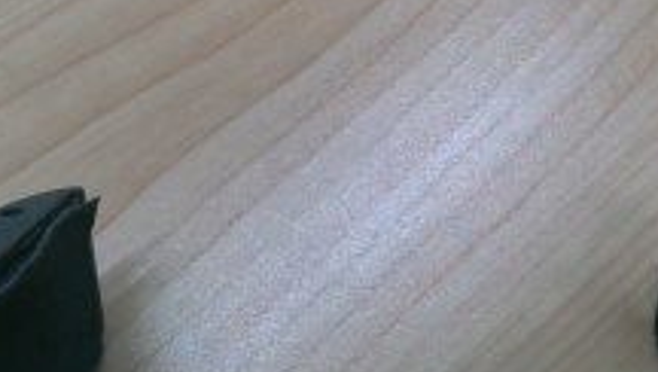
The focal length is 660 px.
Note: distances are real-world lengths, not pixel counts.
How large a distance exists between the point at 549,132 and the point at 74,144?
83 millimetres

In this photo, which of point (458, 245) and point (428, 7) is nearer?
point (458, 245)

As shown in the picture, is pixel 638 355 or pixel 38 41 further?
pixel 38 41

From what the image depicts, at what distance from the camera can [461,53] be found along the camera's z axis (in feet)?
0.408

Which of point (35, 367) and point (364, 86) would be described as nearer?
point (35, 367)

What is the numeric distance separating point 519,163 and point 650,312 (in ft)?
0.105

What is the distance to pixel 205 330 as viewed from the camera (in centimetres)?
10.0

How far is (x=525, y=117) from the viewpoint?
118 mm

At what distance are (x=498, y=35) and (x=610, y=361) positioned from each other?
0.063 m

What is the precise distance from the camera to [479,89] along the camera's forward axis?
120mm

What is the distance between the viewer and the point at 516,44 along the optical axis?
0.411ft

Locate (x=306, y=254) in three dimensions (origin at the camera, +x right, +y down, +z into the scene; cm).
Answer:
(-0.4, 1.1, 10.6)

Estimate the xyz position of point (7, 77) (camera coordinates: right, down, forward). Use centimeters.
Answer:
(-5.8, -1.9, 12.2)

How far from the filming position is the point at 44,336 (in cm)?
7.7

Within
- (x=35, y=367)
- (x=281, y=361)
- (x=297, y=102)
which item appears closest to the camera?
(x=35, y=367)

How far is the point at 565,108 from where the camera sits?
4.66 inches

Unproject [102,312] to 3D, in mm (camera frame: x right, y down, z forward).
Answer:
(-34, 19, 99)

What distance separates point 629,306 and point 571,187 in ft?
0.071

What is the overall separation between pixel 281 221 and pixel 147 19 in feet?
0.163

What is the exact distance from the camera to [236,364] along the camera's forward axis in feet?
0.320

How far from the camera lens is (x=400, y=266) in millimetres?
105

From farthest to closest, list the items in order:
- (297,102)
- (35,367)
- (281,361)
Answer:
(297,102) → (281,361) → (35,367)
